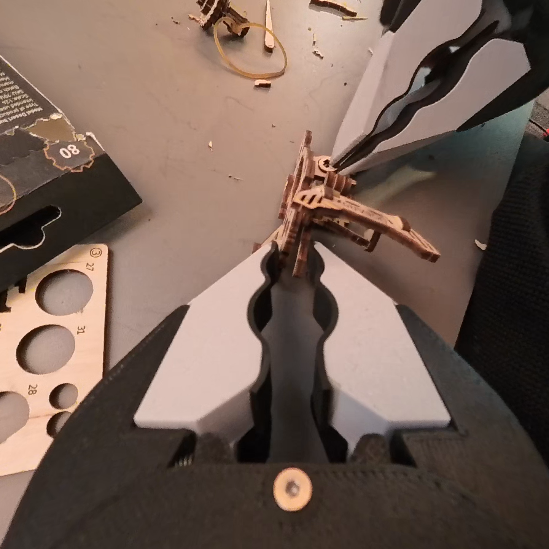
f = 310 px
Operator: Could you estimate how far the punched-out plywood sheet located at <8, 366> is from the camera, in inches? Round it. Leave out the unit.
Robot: 5
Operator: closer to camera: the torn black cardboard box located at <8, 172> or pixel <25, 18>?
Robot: torn black cardboard box located at <8, 172>
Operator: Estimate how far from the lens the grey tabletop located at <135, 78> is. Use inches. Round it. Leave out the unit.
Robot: 8
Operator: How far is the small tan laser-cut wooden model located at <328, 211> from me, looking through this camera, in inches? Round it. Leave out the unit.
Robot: 4
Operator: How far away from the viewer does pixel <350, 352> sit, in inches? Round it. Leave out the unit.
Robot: 3
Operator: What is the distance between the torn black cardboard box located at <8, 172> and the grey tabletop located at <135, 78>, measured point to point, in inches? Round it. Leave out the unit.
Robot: 4
